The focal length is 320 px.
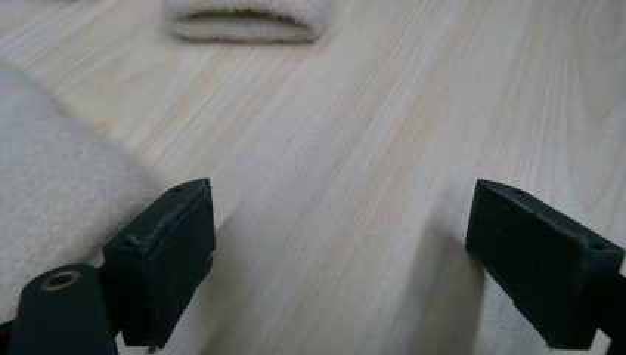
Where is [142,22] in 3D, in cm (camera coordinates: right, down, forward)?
(-8.2, -7.4, 15.3)

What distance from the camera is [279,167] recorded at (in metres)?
0.12

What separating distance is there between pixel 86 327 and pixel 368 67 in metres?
0.13

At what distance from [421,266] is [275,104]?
0.08 meters

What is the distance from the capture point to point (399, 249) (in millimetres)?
102

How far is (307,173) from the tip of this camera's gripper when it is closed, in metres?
0.01

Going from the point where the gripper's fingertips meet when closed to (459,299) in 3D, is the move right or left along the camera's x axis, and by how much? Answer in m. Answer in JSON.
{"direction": "right", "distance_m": 0.034}

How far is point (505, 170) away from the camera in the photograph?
11.5 cm

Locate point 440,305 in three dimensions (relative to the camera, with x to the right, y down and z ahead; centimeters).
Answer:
(3.7, 3.7, 9.4)

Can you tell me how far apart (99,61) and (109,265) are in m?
0.12

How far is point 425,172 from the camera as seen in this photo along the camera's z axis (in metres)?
0.12

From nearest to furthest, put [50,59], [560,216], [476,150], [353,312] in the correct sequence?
[560,216] → [353,312] → [476,150] → [50,59]

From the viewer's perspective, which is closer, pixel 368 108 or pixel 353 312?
pixel 353 312

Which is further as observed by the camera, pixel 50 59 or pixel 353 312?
pixel 50 59

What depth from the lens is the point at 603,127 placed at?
0.12m

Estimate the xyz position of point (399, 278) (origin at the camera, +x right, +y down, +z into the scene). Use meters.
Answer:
(0.026, 0.031, 0.097)

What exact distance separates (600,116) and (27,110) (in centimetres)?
22.7

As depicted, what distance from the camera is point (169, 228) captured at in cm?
6.7

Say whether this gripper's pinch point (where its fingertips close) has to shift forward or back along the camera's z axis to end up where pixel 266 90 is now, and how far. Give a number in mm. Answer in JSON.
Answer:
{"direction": "forward", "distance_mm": 19}

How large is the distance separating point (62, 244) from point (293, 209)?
7.1 cm

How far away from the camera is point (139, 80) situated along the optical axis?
0.14m

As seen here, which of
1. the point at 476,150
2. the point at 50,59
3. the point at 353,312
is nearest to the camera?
the point at 353,312

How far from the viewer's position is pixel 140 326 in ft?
0.20

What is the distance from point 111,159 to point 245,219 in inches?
2.14

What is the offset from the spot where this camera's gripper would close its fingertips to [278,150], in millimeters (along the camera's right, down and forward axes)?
(-23, -18, 6)

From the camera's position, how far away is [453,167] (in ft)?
0.38

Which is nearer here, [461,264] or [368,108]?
[461,264]
